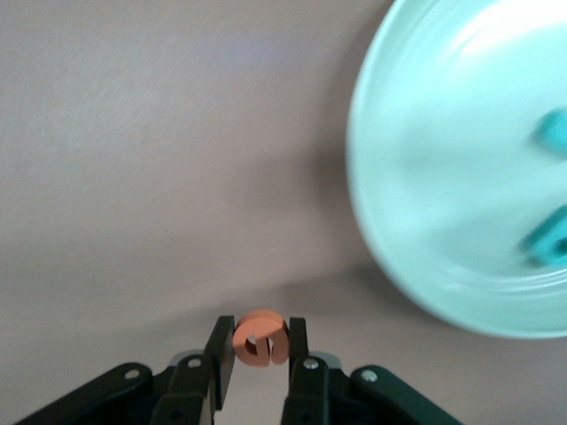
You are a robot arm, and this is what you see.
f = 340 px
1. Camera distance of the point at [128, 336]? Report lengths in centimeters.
20.6 centimeters.
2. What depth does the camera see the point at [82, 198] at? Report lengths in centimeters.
18.6 centimeters.
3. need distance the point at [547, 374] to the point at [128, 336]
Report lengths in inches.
10.1 inches.
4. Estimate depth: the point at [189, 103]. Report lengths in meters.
0.172 meters.
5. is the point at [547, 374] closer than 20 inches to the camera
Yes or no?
Yes.
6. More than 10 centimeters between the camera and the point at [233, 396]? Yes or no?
Yes.
